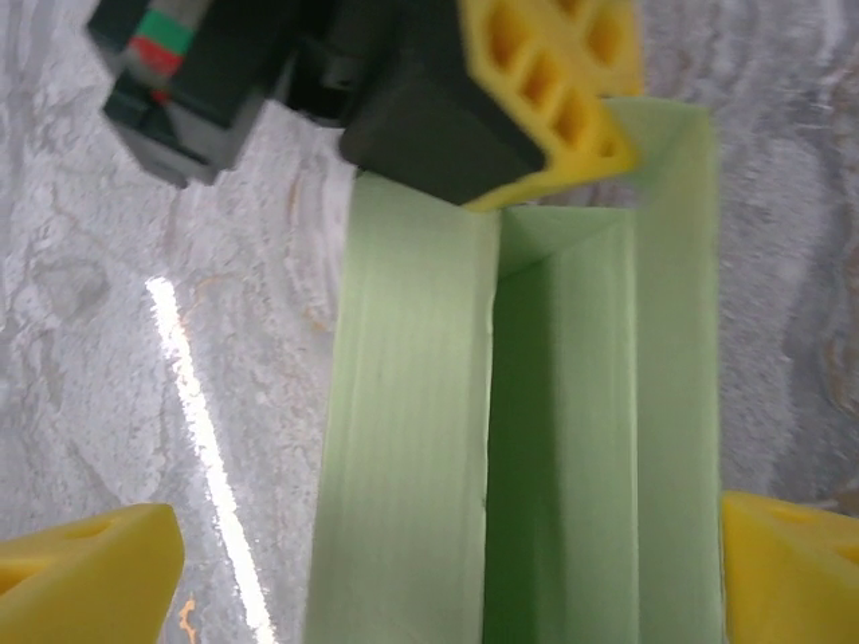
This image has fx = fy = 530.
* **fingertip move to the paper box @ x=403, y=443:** left by 1 centimetre, up by 0 centimetres, forward by 2 centimetres
